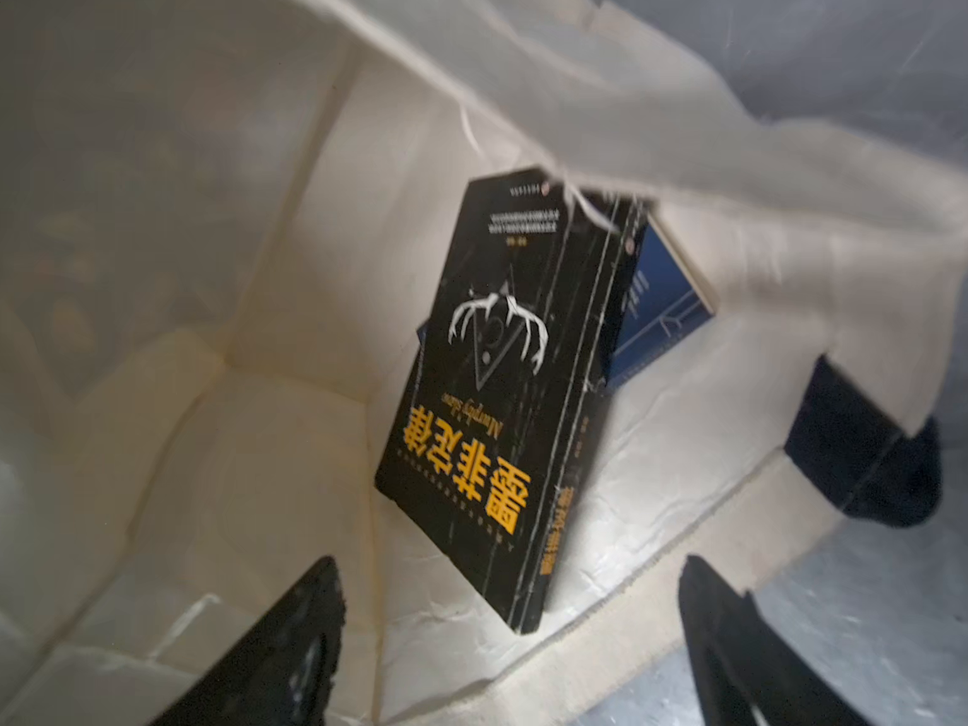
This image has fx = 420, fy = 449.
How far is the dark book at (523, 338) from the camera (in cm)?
20.8
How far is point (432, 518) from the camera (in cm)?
24.7
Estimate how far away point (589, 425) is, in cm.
20.0
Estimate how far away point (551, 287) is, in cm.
21.3
